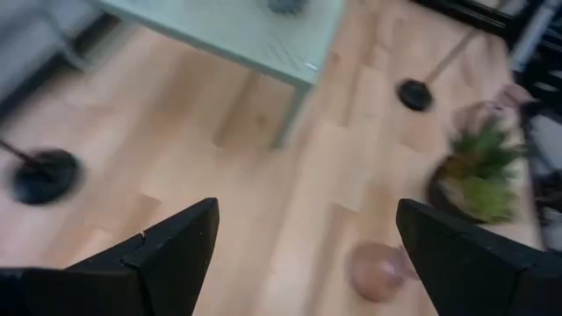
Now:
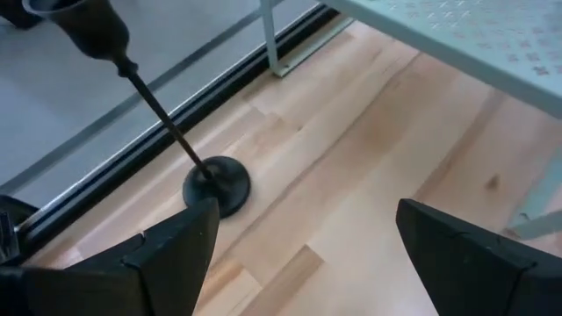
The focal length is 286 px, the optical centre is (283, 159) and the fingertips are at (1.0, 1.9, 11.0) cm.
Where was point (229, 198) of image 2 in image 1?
[57, 179]
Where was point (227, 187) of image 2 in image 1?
[53, 171]
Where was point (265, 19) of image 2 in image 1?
[51, 21]
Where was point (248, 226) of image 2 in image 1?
[87, 195]
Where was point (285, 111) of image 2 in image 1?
[96, 99]
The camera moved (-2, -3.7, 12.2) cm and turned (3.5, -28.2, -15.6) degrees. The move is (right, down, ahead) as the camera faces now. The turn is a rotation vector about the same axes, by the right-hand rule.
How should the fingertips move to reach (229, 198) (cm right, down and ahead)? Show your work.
Match in image 1: (57, 179)
Lens distortion: small
Corrected for the turn = (57, 179) rotated by (-3.5, 28.2, 15.6) degrees = (231, 159)
Shift in y = 159 − 198 = -39 px
Pixels from centre = 159 − 159 = 0 px
Depth = (focal length × move down − pixels from centre × move ahead) / shift = (286 × (-3.7) − 0 × 12.2) / (-39) = (-1058.2 − 0) / (-39) = -1058.2 / (-39) = 27.1 cm
Right of the camera = (x − centre x) × depth / focal length = (229 − 283) × 27.1 / 286 = -5.1 cm
Down from the camera = (y − centre y) × depth / focal length = (198 − 159) × 27.1 / 286 = 3.7 cm
From the fingertips = (right, down, depth) − fingertips = (-5.1, 3.7, 27.1) − (1.0, 1.9, 11.0) = (-6.1, 1.8, 16.1) cm
Between the fingers? no
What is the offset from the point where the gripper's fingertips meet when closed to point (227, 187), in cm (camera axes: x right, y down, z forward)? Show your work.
Match in image 1: (53, 171)
Lens distortion: small
Corrected for the turn = (53, 171) rotated by (-3.5, 28.2, 15.6) degrees = (230, 152)
Shift in y = 152 − 187 = -35 px
Pixels from centre = 152 − 159 = -7 px
Depth = (focal length × move down − pixels from centre × move ahead) / shift = (286 × (-3.7) − (-7) × 12.2) / (-35) = (-1058.2 − (-85.4)) / (-35) = -972.8 / (-35) = 27.8 cm
Right of the camera = (x − centre x) × depth / focal length = (227 − 283) × 27.8 / 286 = -5.4 cm
Down from the camera = (y − centre y) × depth / focal length = (187 − 159) × 27.8 / 286 = 2.7 cm
From the fingertips = (right, down, depth) − fingertips = (-5.4, 2.7, 27.8) − (1.0, 1.9, 11.0) = (-6.4, 0.8, 16.8) cm
Between the fingers? no
